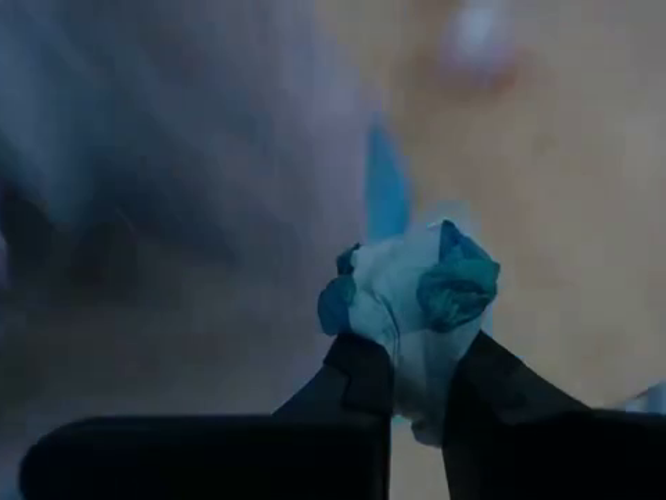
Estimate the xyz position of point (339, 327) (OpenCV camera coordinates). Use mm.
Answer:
(1, 16, 91)

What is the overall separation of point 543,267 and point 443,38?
0.207 metres

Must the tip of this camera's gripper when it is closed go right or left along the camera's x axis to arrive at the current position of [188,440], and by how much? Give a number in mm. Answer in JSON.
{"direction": "left", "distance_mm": 29}

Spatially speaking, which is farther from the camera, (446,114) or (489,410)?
(446,114)

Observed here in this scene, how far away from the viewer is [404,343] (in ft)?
0.287

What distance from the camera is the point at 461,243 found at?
9.2 cm

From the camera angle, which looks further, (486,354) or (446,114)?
(446,114)

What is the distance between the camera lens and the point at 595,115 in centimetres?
30.1

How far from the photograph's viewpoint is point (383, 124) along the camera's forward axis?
34.6cm

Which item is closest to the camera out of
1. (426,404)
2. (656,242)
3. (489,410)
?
(489,410)

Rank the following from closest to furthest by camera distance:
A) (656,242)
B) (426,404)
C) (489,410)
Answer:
1. (489,410)
2. (426,404)
3. (656,242)

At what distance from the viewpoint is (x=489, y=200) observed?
0.991 feet

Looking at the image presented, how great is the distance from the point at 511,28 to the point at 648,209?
17.8cm

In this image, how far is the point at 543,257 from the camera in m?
0.279

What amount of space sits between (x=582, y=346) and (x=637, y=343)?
31mm

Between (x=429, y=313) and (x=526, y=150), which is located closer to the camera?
(x=429, y=313)

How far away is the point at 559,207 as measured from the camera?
0.287 metres

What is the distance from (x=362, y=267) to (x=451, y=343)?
25 mm

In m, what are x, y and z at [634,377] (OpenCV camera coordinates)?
(0.172, 0.073, 0.242)

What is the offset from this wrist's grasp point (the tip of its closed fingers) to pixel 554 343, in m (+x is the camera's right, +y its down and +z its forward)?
(0.116, 0.037, 0.152)

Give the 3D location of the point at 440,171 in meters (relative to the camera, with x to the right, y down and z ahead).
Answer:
(0.078, -0.057, 0.320)

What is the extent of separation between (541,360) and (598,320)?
42 millimetres

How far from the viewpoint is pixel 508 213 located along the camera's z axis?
11.62 inches

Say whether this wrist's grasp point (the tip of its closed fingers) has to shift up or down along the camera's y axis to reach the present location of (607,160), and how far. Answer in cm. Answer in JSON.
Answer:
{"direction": "up", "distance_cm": 8.0}

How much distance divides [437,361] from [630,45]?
13.72 inches

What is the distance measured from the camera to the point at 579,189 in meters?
0.287

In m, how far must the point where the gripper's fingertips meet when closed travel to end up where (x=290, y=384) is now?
0.143
